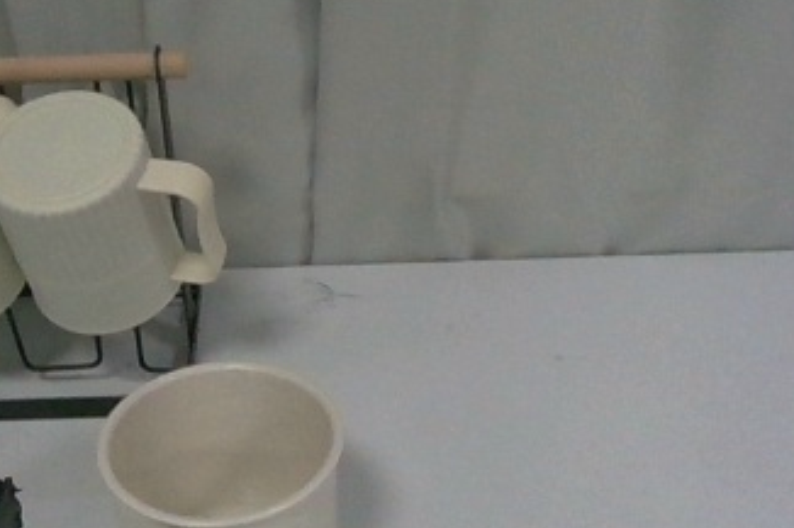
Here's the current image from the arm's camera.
Am I, at my fingertips, closer than 65 cm to the cup at (x=222, y=451)?

Yes

